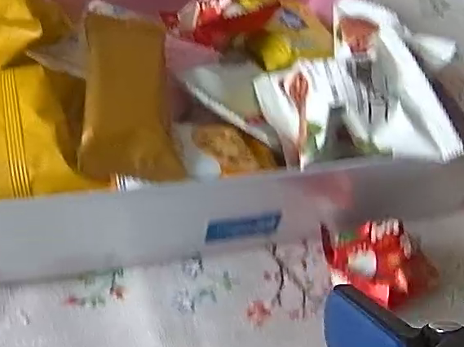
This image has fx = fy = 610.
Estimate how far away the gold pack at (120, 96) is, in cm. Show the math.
Real span: about 3.7 cm
Endpoints: (85, 96), (171, 96)
Span in the image = 171 - 85 = 86 px
Depth = focal length * real span / span in the image = 610 * 3.7 / 86 = 26.2 cm
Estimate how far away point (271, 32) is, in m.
0.343
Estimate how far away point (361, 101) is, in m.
0.238
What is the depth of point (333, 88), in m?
0.243
